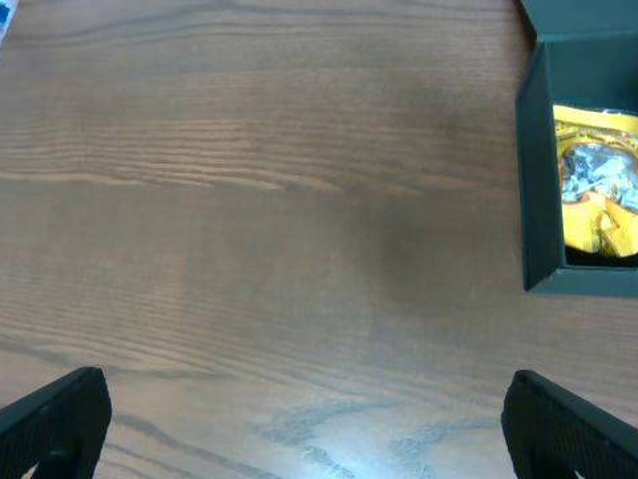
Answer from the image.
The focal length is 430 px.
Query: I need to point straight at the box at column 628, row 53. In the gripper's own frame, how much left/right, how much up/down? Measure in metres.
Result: The alignment correction needed for the box at column 628, row 53 in the end effector's frame is 0.249 metres to the right and 0.056 metres up.
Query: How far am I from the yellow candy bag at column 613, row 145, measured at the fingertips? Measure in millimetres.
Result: Straight-line range from the fingertips to the yellow candy bag at column 613, row 145: 345 millimetres.
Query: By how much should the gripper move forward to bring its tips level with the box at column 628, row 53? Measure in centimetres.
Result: Along the gripper's pointing direction, the box at column 628, row 53 lies ahead of the fingertips by 28.7 centimetres.
